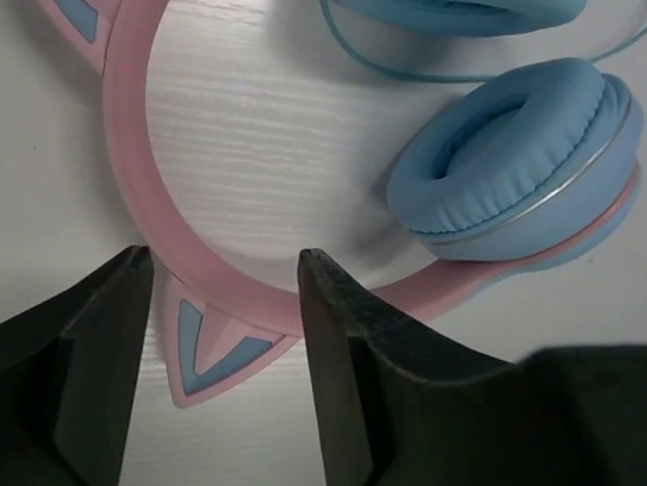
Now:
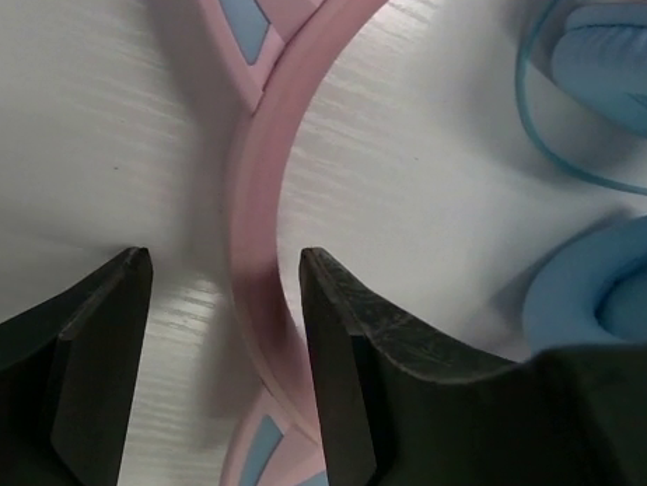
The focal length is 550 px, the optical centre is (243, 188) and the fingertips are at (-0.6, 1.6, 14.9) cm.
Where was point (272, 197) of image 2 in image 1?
[139, 136]
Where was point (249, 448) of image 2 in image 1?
[182, 329]
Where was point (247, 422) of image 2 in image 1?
[167, 304]
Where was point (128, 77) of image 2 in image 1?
[26, 79]
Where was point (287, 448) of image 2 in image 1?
[209, 326]
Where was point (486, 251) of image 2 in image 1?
[351, 152]
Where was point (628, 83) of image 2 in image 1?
out of view
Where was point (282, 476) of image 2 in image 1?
[210, 350]
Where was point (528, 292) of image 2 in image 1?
[391, 175]
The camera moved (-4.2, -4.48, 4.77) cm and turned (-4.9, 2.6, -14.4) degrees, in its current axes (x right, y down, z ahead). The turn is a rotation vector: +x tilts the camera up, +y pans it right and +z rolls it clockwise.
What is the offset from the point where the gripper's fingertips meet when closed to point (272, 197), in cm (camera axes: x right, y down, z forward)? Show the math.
Match in image 1: (139, 136)
Lens distortion: small
Without the rotation = (139, 136) rotated by (4.9, -2.6, 14.4) degrees = (134, 60)
Shift in x = 134 - 272 = -138 px
Pixels from centre = 134 - 243 = -109 px
Depth = (focal length · move right - pixels from centre · move ahead) / shift = (550 · (-4.2) - (-109) · 4.77) / (-138) = (-2310 - (-519.93)) / (-138) = -1790.07 / (-138) = 13.0 cm
Right of the camera = (x - centre x) · depth / focal length = (272 - 243) · 13.0 / 550 = 0.7 cm
Down from the camera = (y - centre y) · depth / focal length = (197 - 188) · 13.0 / 550 = 0.2 cm
From the fingertips = (right, down, depth) - fingertips = (0.7, 0.2, 13.0) - (-0.6, 1.6, 14.9) = (1.3, -1.4, -1.9) cm
Is that point where the fingertips would close? no
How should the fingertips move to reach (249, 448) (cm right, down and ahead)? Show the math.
Match in image 1: (182, 329)
Lens distortion: small
Without the rotation = (182, 329) rotated by (4.9, -2.6, 14.4) degrees = (131, 259)
Shift in y = 259 - 448 = -189 px
Pixels from centre = 259 - 188 = 71 px
Depth = (focal length · move down - pixels from centre · move ahead) / shift = (550 · (-4.48) - 71 · 4.77) / (-189) = (-2464 - 338.67) / (-189) = -2802.67 / (-189) = 14.8 cm
Right of the camera = (x - centre x) · depth / focal length = (249 - 243) · 14.8 / 550 = 0.2 cm
Down from the camera = (y - centre y) · depth / focal length = (448 - 188) · 14.8 / 550 = 7.0 cm
From the fingertips = (right, down, depth) - fingertips = (0.2, 7.0, 14.8) - (-0.6, 1.6, 14.9) = (0.8, 5.4, -0.1) cm
Is that point where the fingertips would close? no
